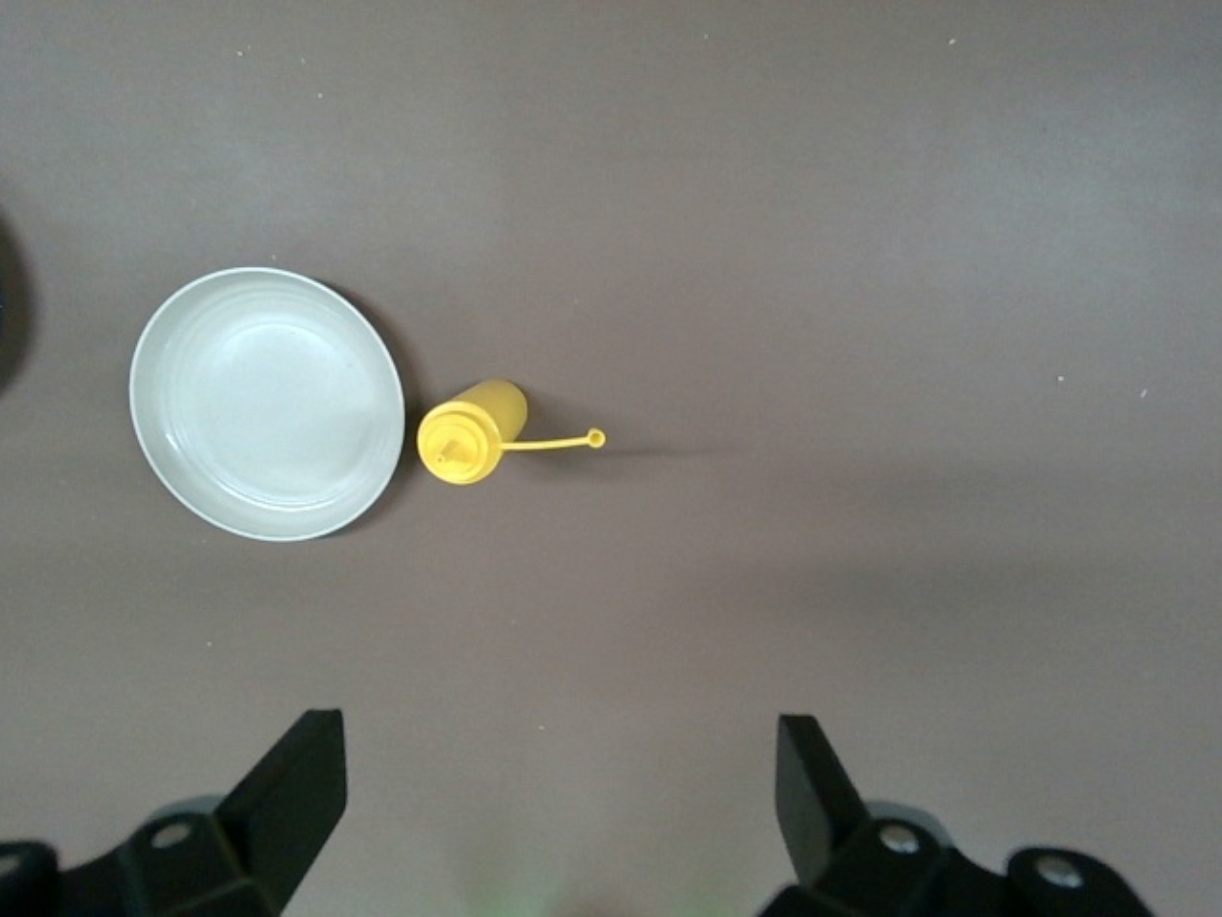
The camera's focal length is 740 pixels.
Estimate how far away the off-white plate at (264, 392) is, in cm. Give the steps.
Physical span ≈ 19.6 cm
Opposite edges: (130, 404), (403, 404)
Apparent span = 403 - 130 = 273 px
Depth = focal length * physical span / apparent span = 740 * 19.6 / 273 = 53.1 cm
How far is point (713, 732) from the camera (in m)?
0.609
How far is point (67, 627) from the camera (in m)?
0.592
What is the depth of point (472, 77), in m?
0.501
